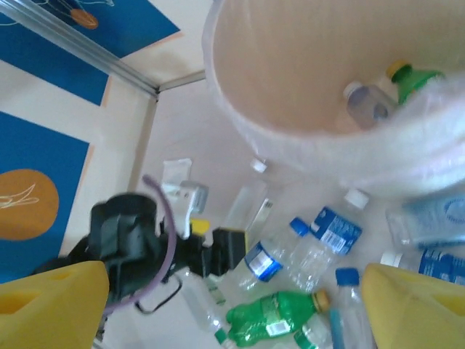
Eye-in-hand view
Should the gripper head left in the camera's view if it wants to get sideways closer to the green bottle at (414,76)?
no

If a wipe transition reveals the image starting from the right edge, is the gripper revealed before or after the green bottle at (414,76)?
after

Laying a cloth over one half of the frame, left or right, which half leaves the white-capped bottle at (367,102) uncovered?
left

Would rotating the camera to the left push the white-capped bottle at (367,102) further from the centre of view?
yes

